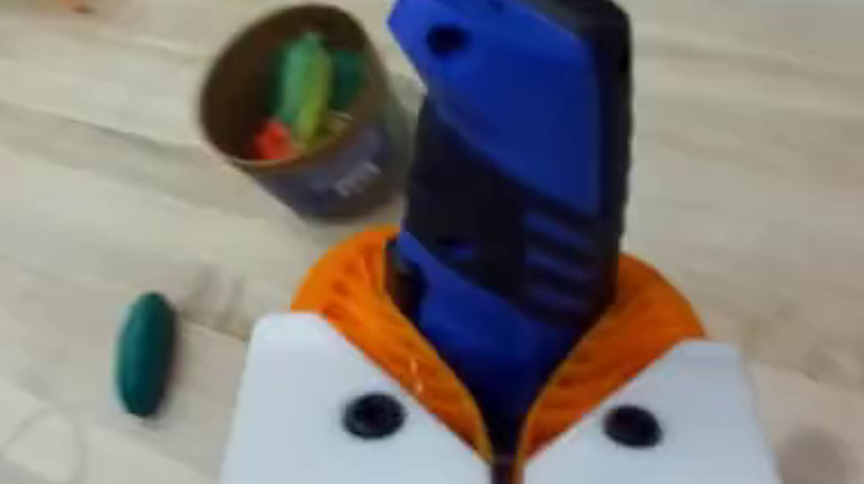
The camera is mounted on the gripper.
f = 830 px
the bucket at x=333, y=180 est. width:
16.2 cm
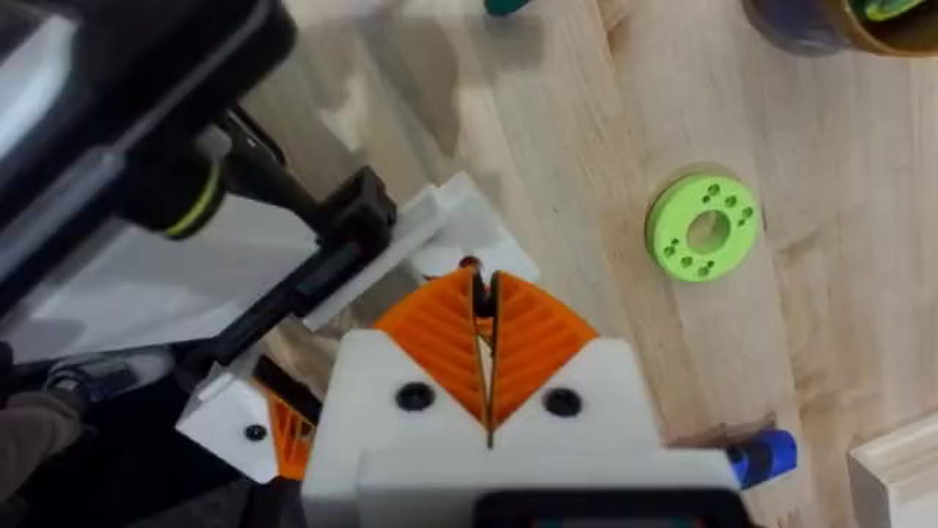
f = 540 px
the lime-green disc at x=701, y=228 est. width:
8.5 cm
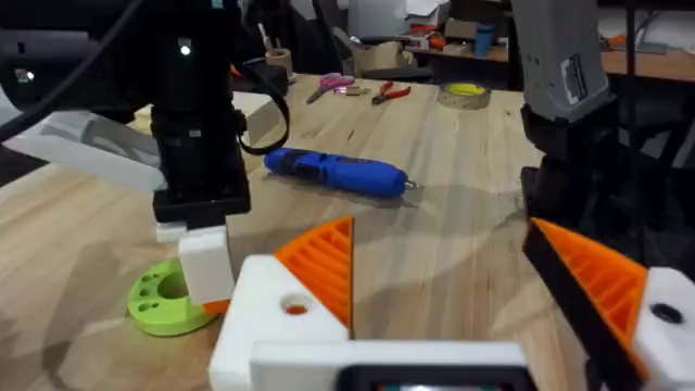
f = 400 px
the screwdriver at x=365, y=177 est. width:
4.5 cm
